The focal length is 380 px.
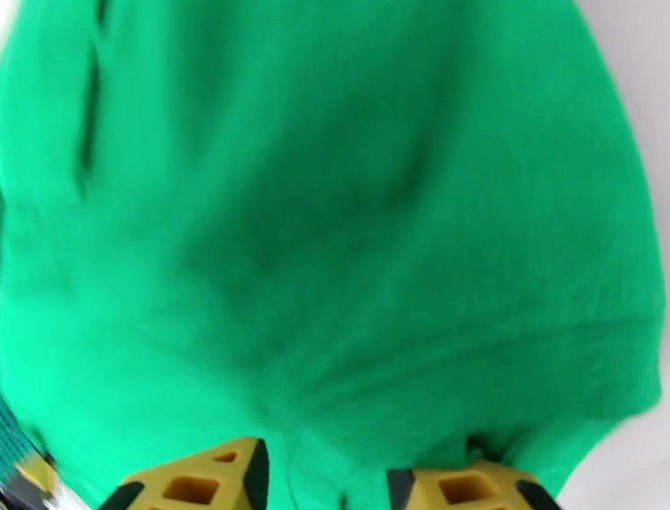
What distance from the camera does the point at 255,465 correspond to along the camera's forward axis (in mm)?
75

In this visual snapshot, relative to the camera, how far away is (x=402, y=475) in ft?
0.236

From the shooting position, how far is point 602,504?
0.073 meters

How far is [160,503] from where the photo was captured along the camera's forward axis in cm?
5.3

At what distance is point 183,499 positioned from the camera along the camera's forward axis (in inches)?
2.52

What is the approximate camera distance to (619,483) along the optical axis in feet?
0.225

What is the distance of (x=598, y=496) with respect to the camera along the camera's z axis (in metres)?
0.074

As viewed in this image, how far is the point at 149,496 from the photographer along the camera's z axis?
5.4 cm

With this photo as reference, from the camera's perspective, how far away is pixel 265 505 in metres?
0.081

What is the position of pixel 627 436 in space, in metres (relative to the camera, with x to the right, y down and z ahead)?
(0.077, 0.047, 0.065)

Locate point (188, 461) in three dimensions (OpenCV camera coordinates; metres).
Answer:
(-0.033, 0.046, 0.070)

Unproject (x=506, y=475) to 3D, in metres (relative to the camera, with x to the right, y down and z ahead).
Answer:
(0.036, 0.046, 0.062)
